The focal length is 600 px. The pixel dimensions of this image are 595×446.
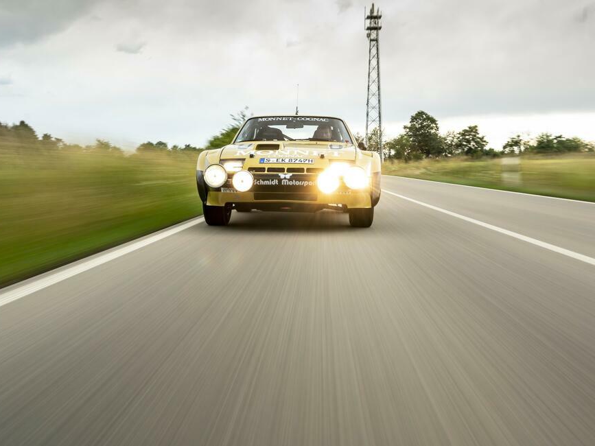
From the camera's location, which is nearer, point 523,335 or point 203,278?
point 523,335

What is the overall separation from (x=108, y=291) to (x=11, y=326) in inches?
38.3

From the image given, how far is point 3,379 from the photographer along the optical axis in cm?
262

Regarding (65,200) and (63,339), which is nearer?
(63,339)

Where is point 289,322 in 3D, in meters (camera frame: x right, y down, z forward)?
(-0.05, 0.58, 3.55)

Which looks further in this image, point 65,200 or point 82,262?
point 65,200

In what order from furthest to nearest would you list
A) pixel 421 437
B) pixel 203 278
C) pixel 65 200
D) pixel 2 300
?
pixel 65 200 → pixel 203 278 → pixel 2 300 → pixel 421 437

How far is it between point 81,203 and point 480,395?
9.87 meters

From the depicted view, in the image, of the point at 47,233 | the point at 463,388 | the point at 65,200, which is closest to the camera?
the point at 463,388

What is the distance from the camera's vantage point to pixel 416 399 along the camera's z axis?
2.41 meters

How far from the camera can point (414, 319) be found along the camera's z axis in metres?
3.66

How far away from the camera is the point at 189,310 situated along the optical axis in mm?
3834

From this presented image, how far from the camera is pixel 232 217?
31.9 ft

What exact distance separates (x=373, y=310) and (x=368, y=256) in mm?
2164

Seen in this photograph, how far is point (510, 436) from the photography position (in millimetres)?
2099

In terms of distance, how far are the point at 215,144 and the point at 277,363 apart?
70.4 feet

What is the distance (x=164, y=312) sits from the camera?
379 centimetres

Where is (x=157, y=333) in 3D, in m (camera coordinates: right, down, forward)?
(-0.77, 0.61, 3.31)

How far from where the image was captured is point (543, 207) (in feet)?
39.8

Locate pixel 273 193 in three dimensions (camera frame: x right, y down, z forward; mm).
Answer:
(-303, -376, 7589)

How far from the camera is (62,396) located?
240 cm

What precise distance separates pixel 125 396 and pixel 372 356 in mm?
1187

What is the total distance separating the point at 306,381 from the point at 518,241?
528 cm
